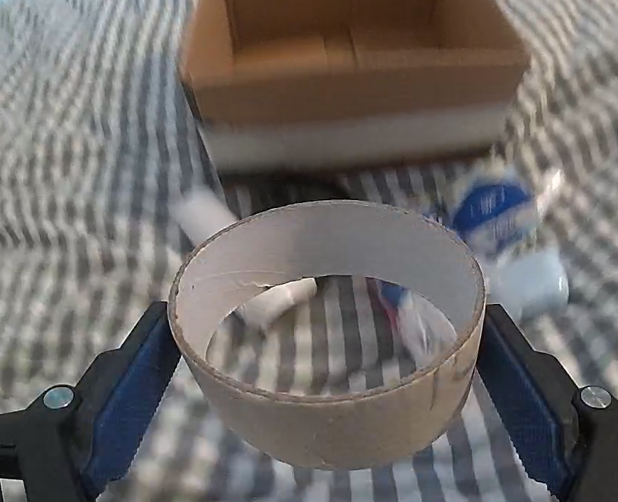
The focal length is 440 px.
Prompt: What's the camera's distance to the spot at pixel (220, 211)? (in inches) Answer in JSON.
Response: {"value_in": 11.1}

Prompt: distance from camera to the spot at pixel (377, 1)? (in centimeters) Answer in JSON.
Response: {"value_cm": 37.5}

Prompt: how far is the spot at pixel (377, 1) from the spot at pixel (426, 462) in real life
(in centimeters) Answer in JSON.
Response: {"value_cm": 39.4}

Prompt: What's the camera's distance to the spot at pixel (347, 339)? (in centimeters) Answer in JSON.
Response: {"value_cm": 25.2}

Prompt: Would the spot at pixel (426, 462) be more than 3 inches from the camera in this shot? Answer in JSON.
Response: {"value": true}

